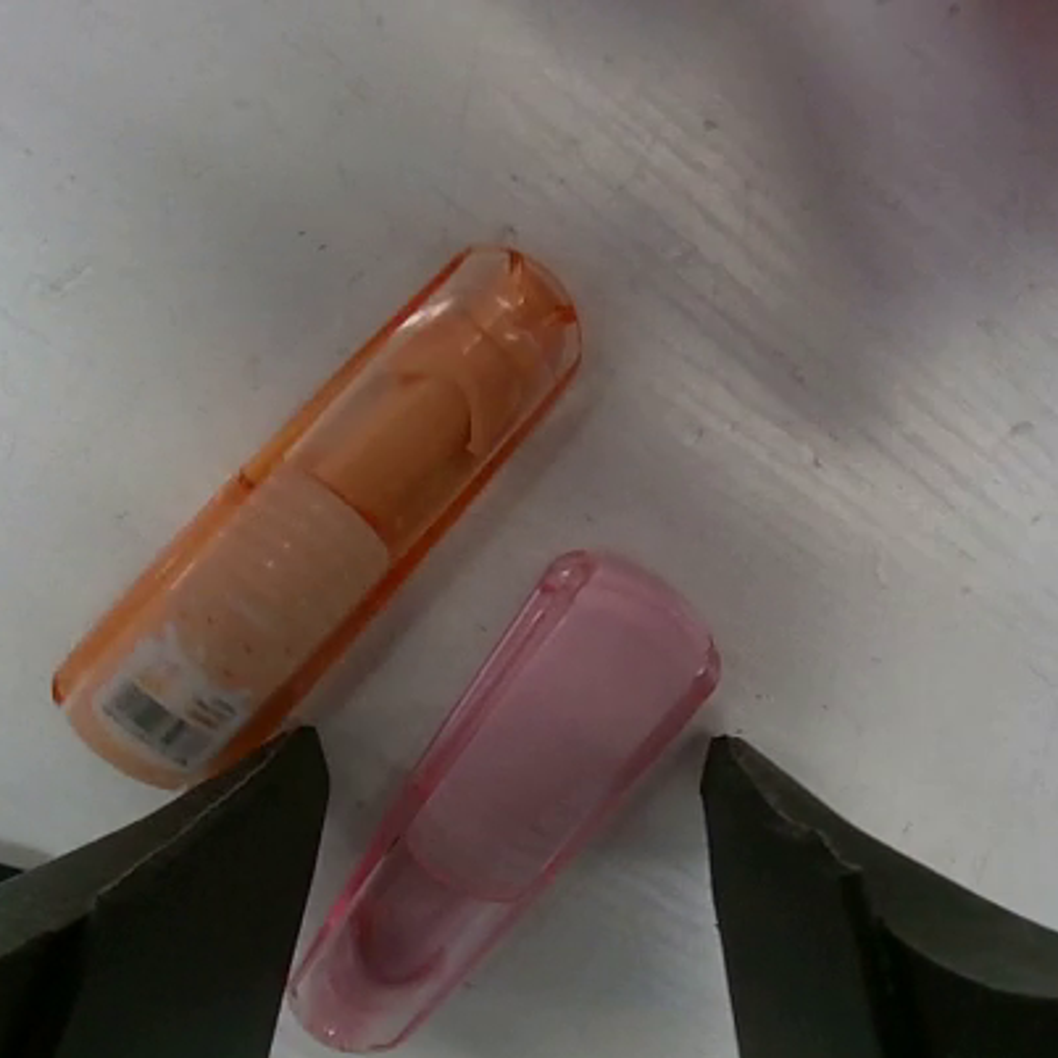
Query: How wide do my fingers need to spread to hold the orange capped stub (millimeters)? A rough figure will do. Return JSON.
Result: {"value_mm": 25}
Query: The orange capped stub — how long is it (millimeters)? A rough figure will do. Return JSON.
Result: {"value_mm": 85}
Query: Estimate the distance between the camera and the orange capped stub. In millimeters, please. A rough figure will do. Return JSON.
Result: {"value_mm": 126}
